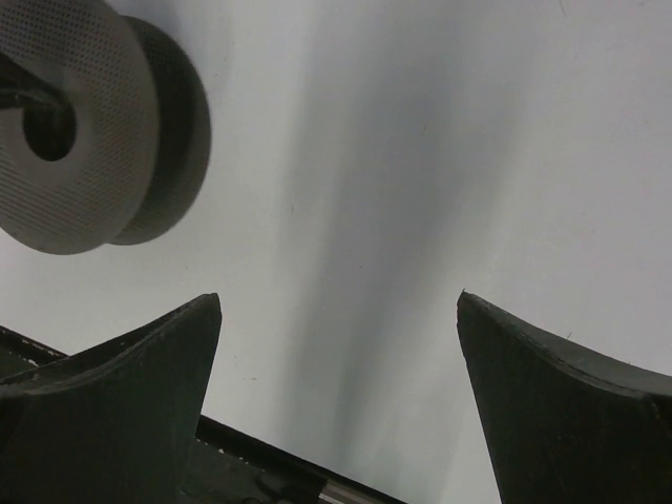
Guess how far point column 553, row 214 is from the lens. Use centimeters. 27.3 cm
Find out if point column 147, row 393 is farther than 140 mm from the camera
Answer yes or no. No
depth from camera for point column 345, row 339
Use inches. 13.0 in
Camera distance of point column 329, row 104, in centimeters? 30.7 cm
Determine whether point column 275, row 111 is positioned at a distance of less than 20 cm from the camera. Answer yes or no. No
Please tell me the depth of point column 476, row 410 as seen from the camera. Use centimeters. 30.7 cm
